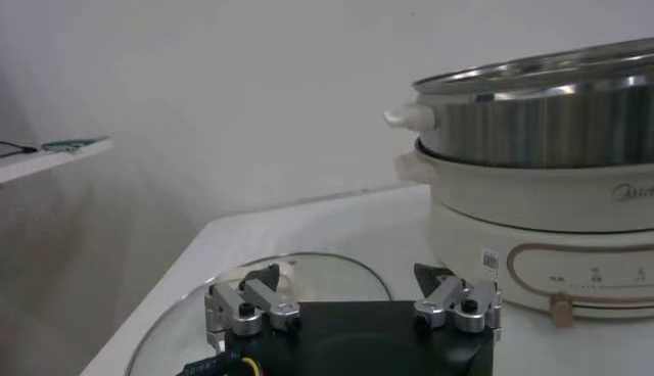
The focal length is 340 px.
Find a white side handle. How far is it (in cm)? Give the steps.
Location: (414, 118)
Endpoints: (383, 117), (434, 117)
Size in pixels = 434 − 383 = 51 px
Actual size ≈ 5.2 cm
Depth = focal length × actual size ÷ size in pixels = 340 × 5.2 ÷ 51 = 34.7 cm
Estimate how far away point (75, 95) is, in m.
0.652
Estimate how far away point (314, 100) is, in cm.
65.5
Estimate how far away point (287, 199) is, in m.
0.721
